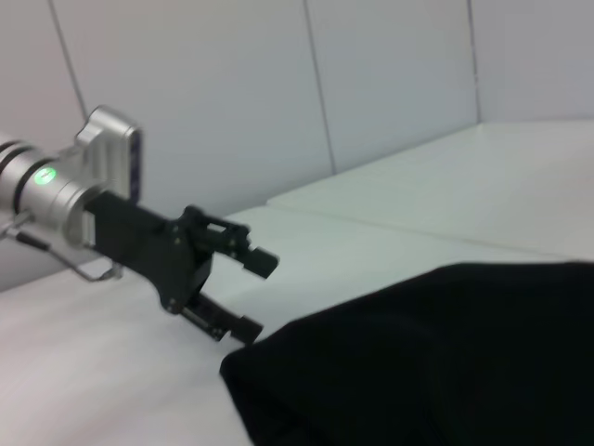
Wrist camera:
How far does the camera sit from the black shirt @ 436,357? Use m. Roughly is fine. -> 0.38 m
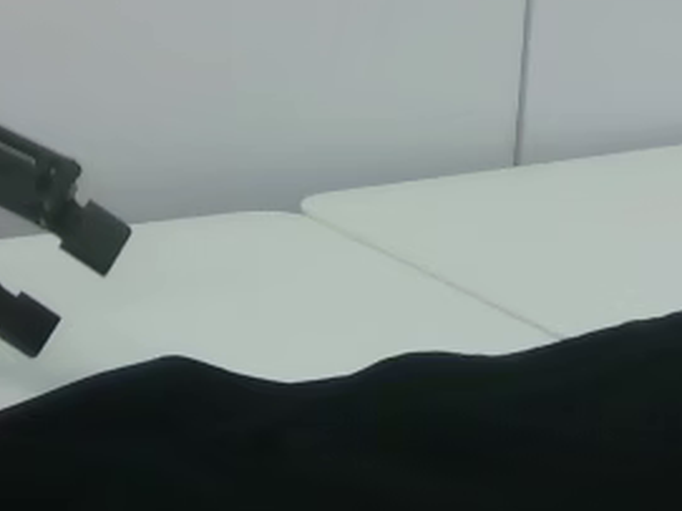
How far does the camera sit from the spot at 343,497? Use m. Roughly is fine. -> 0.49 m
